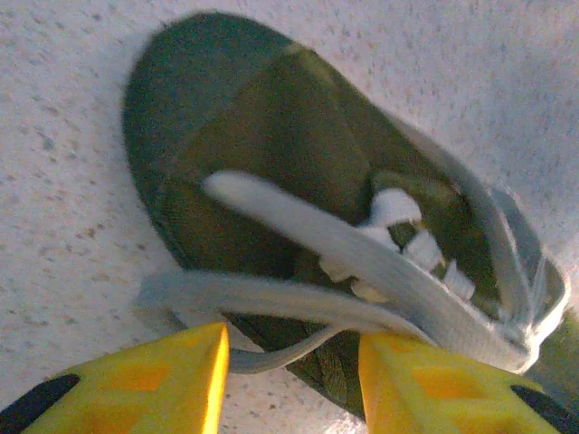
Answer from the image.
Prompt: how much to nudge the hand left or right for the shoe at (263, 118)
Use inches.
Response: left by 0.4

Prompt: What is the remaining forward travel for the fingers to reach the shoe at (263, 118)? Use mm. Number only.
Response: 54

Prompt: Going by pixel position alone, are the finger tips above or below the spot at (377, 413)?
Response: above

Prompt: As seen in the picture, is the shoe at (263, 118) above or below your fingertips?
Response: above

